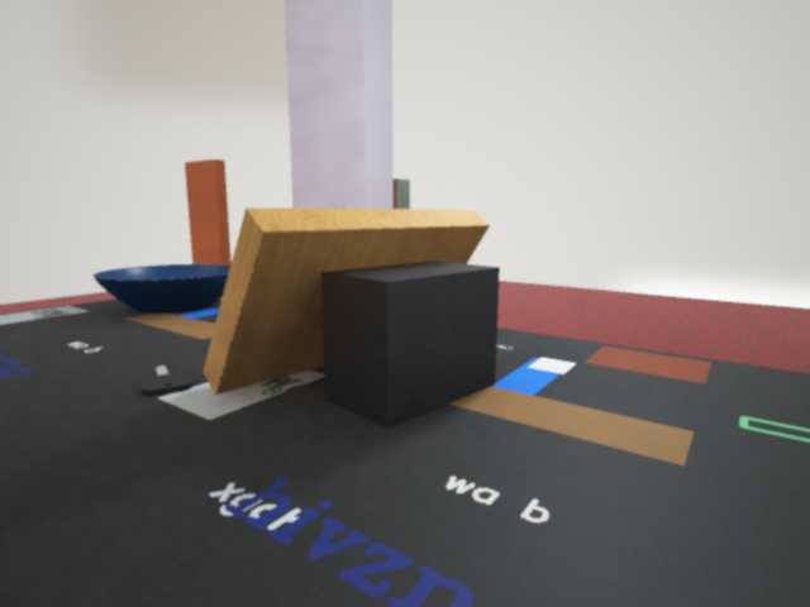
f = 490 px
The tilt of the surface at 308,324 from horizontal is 56 deg.
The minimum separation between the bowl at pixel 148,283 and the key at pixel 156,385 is 163 mm.
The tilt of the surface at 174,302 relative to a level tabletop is 44 deg.
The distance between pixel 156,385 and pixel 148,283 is 206 mm.
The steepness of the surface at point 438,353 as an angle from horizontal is 90 deg.
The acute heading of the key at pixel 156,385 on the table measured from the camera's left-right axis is 60 deg.
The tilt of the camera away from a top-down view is 79 deg.
